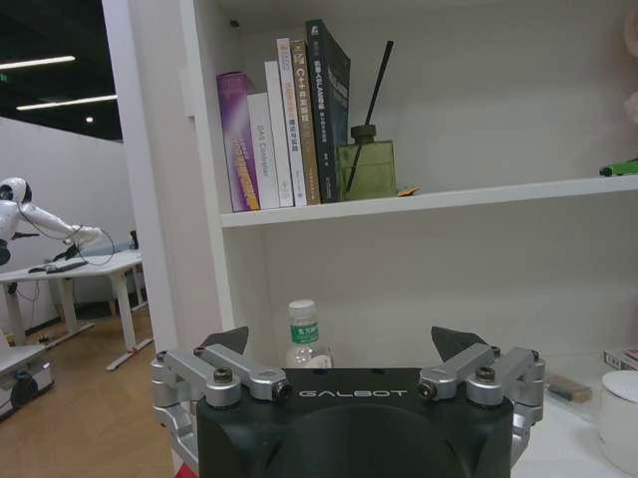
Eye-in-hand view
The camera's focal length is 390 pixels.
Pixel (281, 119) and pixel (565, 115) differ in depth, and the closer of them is pixel (281, 119).
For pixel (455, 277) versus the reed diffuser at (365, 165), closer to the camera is the reed diffuser at (365, 165).
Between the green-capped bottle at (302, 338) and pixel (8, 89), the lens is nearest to the green-capped bottle at (302, 338).
